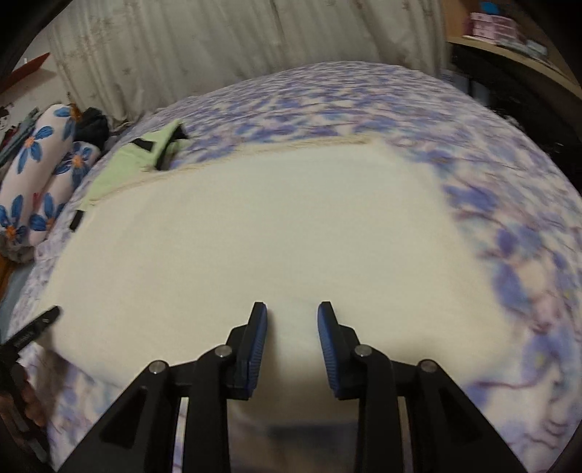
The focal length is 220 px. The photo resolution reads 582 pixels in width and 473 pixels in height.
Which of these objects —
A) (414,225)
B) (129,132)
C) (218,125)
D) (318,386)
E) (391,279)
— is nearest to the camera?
(318,386)

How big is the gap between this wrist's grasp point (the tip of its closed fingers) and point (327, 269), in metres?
0.042

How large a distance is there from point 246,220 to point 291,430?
167 mm

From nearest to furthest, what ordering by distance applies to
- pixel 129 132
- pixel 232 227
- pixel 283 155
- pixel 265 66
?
pixel 232 227, pixel 283 155, pixel 129 132, pixel 265 66

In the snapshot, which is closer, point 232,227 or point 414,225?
point 414,225

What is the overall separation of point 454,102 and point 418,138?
31.3 centimetres

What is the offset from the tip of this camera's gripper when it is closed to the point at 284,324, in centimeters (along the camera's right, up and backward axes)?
(-0.6, -0.8, -0.3)

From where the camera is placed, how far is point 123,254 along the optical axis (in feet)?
0.635

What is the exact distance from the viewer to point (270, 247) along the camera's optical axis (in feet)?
0.567

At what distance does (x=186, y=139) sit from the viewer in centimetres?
43.9

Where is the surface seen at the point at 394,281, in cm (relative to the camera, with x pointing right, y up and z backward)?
(6.9, -2.0, -13.8)

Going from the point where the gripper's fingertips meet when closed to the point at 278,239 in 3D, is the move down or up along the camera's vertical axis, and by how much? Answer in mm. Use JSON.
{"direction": "up", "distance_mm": 46}

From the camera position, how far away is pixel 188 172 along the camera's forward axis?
0.887ft

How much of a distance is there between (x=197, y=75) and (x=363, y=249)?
1420mm

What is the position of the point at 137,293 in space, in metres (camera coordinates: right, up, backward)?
(-0.134, -0.036, -0.158)

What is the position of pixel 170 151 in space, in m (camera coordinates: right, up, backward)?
(-0.253, 0.208, -0.383)

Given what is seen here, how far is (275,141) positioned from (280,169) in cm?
12.4

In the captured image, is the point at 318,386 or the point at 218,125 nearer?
the point at 318,386

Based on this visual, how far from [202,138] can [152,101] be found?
3.694ft

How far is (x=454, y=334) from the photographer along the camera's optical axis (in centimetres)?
10.4

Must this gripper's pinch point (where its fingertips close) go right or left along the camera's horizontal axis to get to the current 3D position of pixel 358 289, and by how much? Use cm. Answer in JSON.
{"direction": "right", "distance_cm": 4.2}

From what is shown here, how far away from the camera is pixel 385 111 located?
346 mm

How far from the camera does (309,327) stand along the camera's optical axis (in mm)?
130

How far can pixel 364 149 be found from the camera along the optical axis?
242 millimetres

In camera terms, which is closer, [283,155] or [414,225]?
[414,225]

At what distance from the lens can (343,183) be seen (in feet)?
0.684

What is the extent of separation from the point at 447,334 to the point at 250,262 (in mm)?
147
